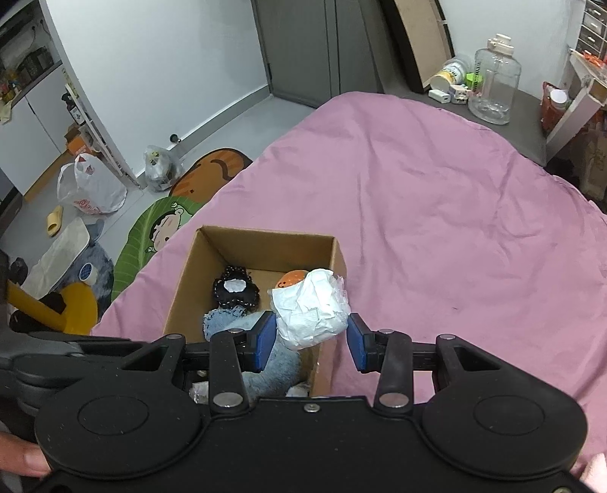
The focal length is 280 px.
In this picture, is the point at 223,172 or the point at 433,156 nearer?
the point at 433,156

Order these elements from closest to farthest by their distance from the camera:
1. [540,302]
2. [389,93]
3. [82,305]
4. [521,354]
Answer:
[521,354] < [540,302] < [389,93] < [82,305]

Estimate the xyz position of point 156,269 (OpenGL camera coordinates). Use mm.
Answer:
(-229, -28, -373)

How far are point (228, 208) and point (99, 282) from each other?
899mm

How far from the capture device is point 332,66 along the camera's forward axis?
3.650 ft

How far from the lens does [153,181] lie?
1090 millimetres

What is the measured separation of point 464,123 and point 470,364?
0.545m

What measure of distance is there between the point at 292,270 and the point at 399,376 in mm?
279

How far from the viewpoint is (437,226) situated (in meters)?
0.362

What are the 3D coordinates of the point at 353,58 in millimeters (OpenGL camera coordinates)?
(180, 833, -1017)

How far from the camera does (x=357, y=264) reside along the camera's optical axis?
1.135 ft

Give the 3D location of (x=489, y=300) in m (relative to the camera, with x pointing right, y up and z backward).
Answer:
(0.218, -0.061, -0.296)

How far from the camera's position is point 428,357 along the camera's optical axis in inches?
3.53

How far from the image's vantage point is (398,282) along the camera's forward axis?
12.97 inches

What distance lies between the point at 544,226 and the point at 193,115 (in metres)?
1.446

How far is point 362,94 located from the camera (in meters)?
0.549

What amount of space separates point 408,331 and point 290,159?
328 millimetres

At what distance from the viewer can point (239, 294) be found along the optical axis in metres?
0.316

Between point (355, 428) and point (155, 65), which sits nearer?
point (355, 428)

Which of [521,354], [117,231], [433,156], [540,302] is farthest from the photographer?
[117,231]

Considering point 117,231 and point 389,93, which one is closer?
point 389,93

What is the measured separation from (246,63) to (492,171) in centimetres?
139.4

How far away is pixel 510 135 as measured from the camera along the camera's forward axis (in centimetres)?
50.4
